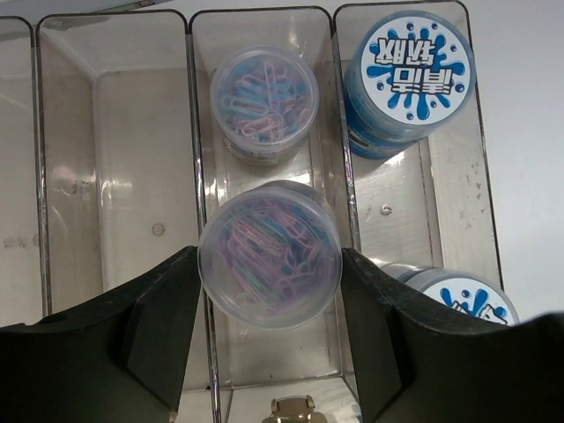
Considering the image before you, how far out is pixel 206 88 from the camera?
234 millimetres

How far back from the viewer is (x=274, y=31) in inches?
7.73

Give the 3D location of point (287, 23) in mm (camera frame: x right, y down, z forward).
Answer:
(2, -109, 192)

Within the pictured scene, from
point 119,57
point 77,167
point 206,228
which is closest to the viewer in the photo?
point 206,228

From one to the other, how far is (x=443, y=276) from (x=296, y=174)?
115mm

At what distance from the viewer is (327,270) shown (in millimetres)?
143

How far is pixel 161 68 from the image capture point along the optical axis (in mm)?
236

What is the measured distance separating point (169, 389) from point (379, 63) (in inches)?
6.64

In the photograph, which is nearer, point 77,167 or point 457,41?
point 457,41

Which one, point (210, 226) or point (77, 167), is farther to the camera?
point (77, 167)

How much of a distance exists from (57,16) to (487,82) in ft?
0.91

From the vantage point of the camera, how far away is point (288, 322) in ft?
0.47

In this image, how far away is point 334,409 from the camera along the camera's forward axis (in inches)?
9.15

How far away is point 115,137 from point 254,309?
16.4cm

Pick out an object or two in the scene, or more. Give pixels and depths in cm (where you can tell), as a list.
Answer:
- containers (114,176): 23.0 cm
- clear jar (269,256)

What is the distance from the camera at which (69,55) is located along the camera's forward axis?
200 mm

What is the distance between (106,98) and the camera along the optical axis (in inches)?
9.14

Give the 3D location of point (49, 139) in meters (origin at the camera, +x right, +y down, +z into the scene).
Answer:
(-0.122, -0.040, 0.178)
